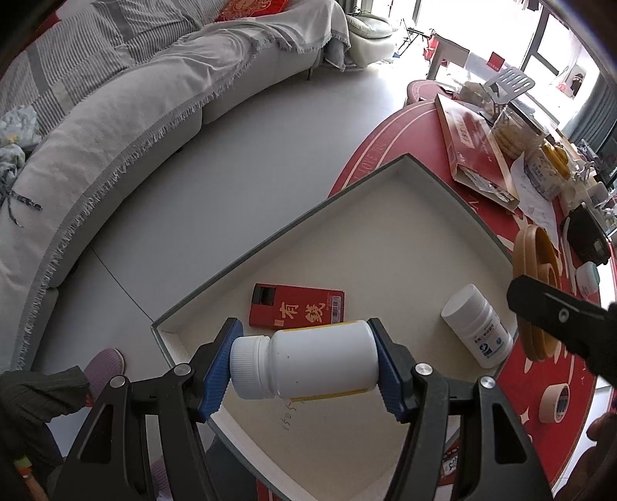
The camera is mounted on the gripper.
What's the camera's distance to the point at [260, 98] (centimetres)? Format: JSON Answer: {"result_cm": 107.0}
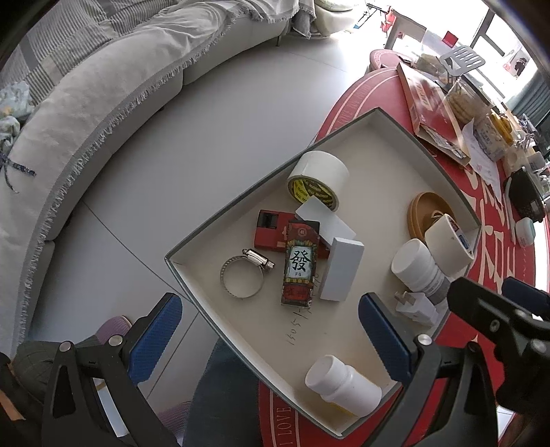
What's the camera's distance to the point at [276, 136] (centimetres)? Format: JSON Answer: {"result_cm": 77.9}
